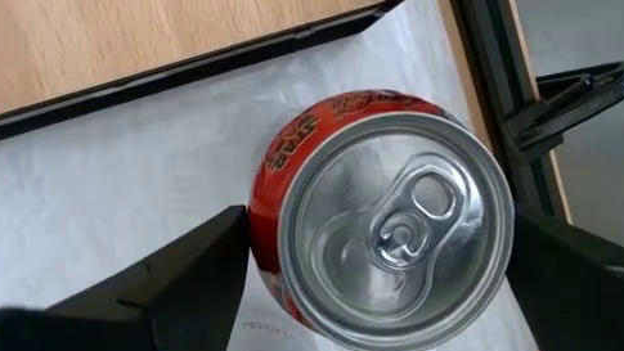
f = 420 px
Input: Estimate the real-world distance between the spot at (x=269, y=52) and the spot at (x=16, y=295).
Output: 169 mm.
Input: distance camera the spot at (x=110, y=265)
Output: 210 mm.
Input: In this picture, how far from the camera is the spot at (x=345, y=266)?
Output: 90 mm.
